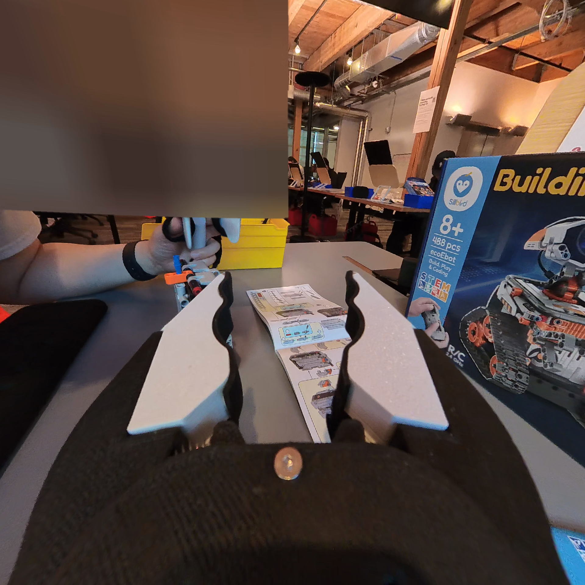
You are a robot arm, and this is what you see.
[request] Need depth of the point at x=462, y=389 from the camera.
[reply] 69 mm
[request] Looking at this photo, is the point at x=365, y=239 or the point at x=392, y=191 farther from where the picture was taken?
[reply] The point at x=365, y=239
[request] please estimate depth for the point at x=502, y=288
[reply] 234 mm
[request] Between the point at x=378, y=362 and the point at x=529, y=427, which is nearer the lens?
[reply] The point at x=378, y=362
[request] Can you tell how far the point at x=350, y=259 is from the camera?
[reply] 668 mm
